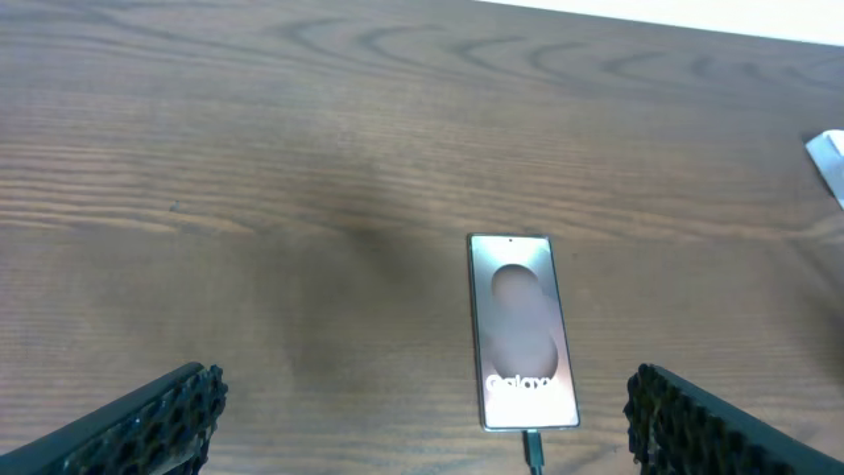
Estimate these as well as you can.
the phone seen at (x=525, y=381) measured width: 3.0 inches
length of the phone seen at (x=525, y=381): 6.3 inches
